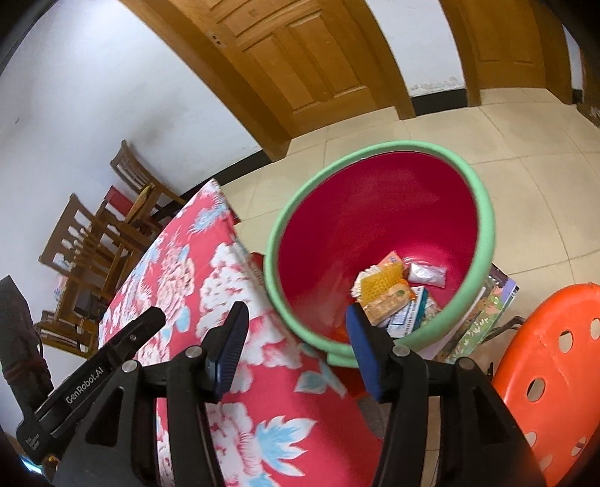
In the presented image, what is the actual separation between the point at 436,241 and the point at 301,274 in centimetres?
24.1

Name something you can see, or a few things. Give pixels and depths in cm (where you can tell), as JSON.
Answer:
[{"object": "orange snack wrapper", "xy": [388, 300], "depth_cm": 32.8}, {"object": "blue-white box", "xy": [409, 318], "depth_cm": 30.9}, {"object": "clear bag", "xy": [428, 274]}, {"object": "orange perforated stool", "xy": [555, 375]}]

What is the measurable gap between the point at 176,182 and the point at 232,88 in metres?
1.06

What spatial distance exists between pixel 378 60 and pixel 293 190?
0.88 meters

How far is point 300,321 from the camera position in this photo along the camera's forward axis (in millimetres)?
217

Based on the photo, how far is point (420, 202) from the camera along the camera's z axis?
0.963 feet

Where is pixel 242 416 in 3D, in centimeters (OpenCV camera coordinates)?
(-4.7, 14.2, 15.3)

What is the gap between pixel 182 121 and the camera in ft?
4.15

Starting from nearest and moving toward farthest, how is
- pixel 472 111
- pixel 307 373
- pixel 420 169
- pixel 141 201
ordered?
pixel 307 373 → pixel 420 169 → pixel 472 111 → pixel 141 201

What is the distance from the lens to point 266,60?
3.418 feet

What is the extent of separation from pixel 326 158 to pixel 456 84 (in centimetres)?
89.7

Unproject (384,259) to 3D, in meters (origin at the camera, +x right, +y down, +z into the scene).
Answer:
(0.158, 0.021, 0.403)

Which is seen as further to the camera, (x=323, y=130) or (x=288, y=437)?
(x=323, y=130)

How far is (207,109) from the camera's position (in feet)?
3.90

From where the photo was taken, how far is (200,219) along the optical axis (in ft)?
1.24

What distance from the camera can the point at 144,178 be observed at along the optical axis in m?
1.60

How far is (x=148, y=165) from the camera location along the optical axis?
1.62 metres

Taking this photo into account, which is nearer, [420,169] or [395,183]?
[420,169]
